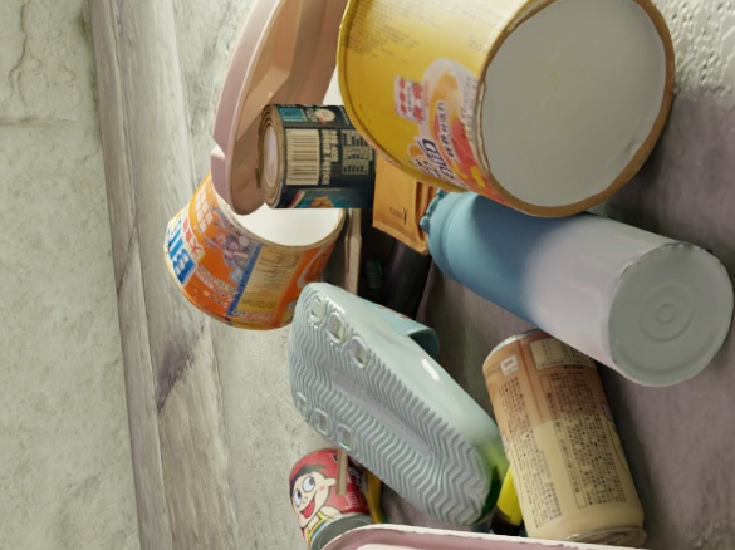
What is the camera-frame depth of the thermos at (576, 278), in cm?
58.2
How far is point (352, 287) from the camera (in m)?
0.935
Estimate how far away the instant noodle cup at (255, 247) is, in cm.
102.9
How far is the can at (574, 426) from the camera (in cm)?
59.3
